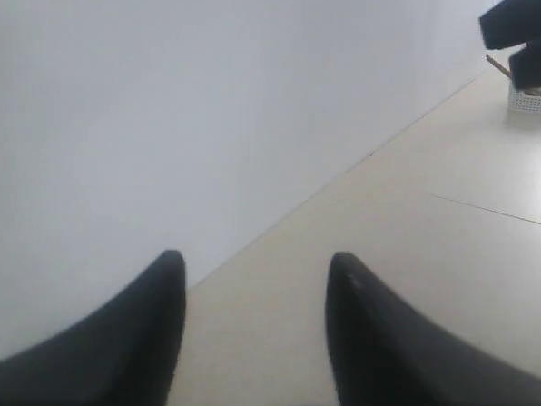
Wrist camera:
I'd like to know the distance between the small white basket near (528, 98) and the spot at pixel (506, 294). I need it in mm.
703 mm

